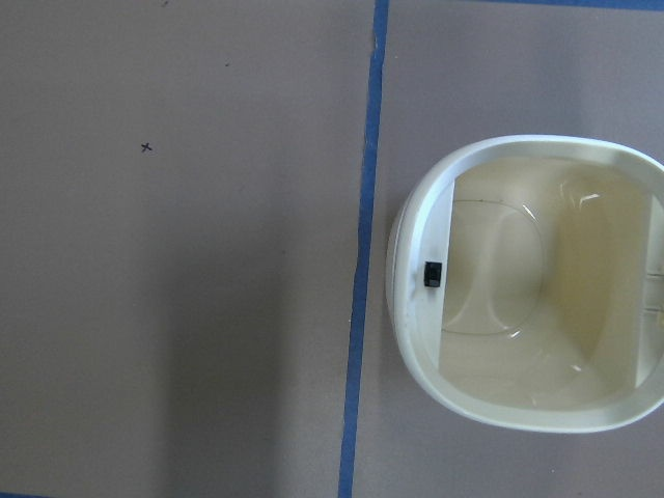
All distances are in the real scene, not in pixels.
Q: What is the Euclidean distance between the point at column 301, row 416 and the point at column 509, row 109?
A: Just about 27.4 centimetres.
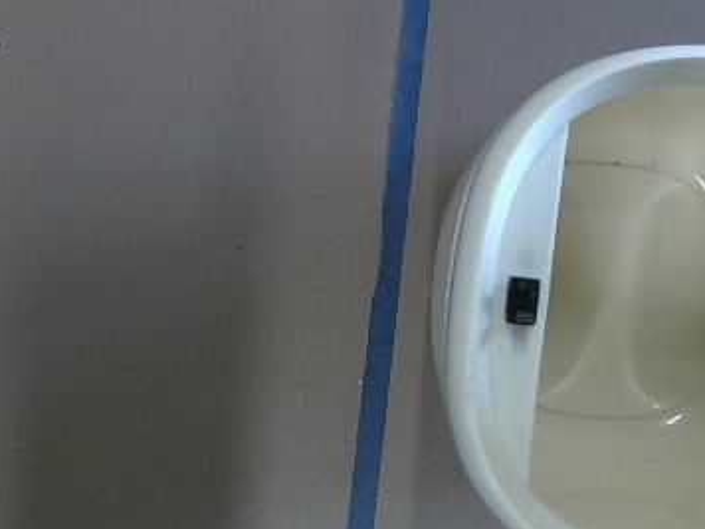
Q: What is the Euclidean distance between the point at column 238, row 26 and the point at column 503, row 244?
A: Just about 17.7 centimetres.
